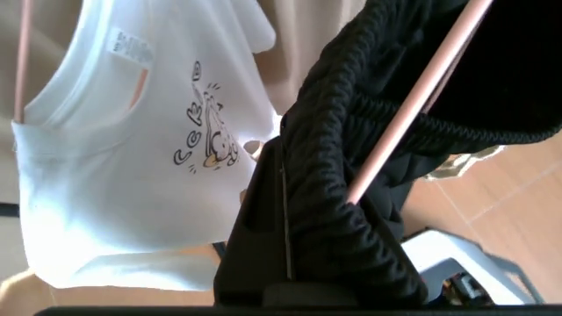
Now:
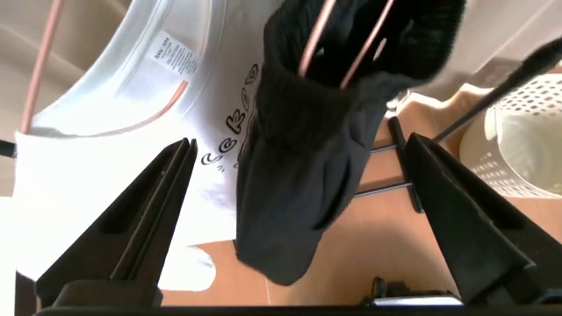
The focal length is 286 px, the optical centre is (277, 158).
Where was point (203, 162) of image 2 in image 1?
[175, 161]
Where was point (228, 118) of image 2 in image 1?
[188, 111]
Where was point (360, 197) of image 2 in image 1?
hidden
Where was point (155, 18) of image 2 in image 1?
[107, 15]
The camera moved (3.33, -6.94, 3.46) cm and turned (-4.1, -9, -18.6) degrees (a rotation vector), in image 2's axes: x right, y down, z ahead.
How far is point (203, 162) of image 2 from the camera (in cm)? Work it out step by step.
In image 1: (175, 161)
Lens distortion: small
With the camera's turn undone = (175, 161) rotated by (4.1, 9, 18.6) degrees = (230, 117)
Disparity in y = 117 - 162 = -45 px
Pixels from centre = 117 - 158 = -41 px
Depth = (focal length * move down - pixels from centre * move ahead) / disparity = (286 * (-6.94) - (-41) * 3.46) / (-45) = (-1984.84 - (-141.86)) / (-45) = -1842.98 / (-45) = 41.0 cm
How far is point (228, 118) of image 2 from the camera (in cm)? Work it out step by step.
In image 1: (188, 111)
Lens distortion: small
With the camera's turn undone = (188, 111) rotated by (4.1, 9, 18.6) degrees = (256, 73)
Disparity in y = 73 - 118 = -45 px
Pixels from centre = 73 - 158 = -85 px
Depth = (focal length * move down - pixels from centre * move ahead) / disparity = (286 * (-6.94) - (-85) * 3.46) / (-45) = (-1984.84 - (-294.1)) / (-45) = -1690.74 / (-45) = 37.6 cm
